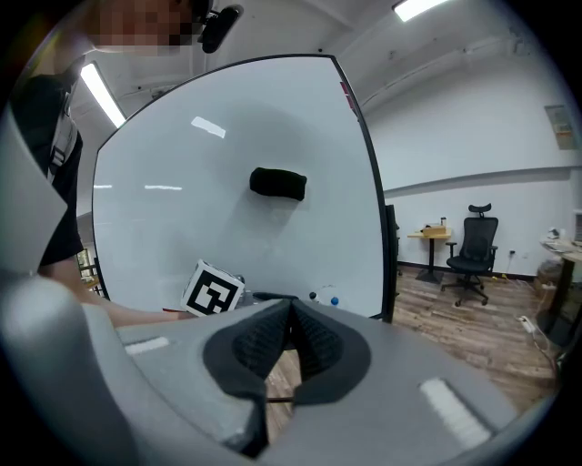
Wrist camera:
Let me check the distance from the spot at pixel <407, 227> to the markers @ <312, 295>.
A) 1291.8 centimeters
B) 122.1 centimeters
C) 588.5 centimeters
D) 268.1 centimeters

D

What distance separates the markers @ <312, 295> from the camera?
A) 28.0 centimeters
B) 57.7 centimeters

A

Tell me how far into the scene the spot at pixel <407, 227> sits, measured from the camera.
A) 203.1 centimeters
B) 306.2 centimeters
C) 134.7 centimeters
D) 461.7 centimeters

A

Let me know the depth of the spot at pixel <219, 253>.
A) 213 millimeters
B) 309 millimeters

B

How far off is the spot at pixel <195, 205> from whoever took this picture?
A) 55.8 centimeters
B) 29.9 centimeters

B

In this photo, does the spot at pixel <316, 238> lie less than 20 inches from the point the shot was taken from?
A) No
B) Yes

B

